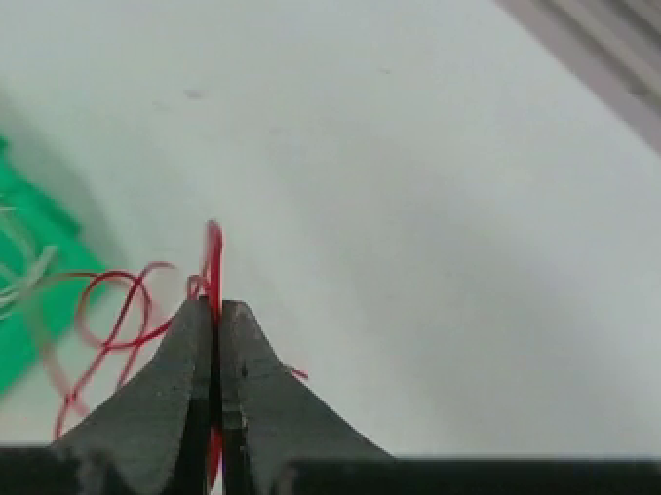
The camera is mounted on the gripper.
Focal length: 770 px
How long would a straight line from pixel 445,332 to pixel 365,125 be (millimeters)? 128 millimeters.
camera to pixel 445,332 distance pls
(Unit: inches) 16.4 inches.
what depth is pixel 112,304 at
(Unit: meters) 0.456 meters.
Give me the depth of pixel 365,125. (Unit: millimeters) 452 millimeters.
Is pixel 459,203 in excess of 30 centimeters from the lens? Yep.
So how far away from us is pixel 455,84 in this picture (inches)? 17.6 inches.
